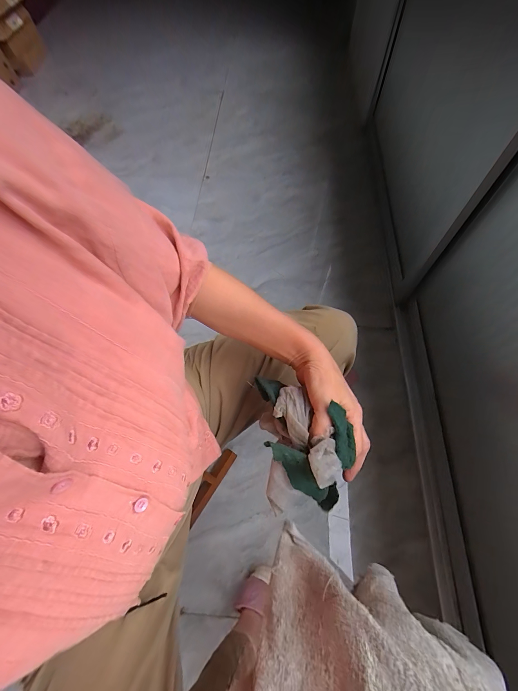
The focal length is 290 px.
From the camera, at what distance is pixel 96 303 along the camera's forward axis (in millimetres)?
206

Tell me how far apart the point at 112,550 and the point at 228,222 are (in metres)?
1.437

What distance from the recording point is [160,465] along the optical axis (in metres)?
0.258

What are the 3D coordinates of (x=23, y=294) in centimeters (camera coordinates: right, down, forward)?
(-13.4, -2.9, 16.5)

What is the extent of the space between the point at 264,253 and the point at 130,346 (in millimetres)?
1205

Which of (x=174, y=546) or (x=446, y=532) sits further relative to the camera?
(x=446, y=532)

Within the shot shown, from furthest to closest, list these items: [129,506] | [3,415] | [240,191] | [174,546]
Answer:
[240,191] > [174,546] > [129,506] > [3,415]

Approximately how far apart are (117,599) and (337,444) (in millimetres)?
246

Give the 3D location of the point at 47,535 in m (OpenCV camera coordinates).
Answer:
(-0.131, 0.118, 0.179)

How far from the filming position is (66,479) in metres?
0.181

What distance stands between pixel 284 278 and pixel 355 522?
90.9 centimetres

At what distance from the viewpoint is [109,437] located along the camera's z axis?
22.1cm

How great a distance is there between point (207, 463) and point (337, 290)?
99.4 cm

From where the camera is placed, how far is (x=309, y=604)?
0.270 metres

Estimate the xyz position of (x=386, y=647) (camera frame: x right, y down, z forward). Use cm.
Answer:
(8.9, 21.0, 20.2)

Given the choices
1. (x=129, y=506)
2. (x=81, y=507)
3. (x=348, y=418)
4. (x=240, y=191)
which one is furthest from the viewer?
(x=240, y=191)

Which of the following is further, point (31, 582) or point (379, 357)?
point (379, 357)

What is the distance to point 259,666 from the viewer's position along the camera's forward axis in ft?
0.758

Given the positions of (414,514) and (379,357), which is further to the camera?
(379,357)

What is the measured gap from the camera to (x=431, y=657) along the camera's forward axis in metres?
0.202

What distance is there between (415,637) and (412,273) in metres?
1.299

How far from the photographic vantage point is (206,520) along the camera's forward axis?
2.631 ft

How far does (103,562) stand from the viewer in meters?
0.214
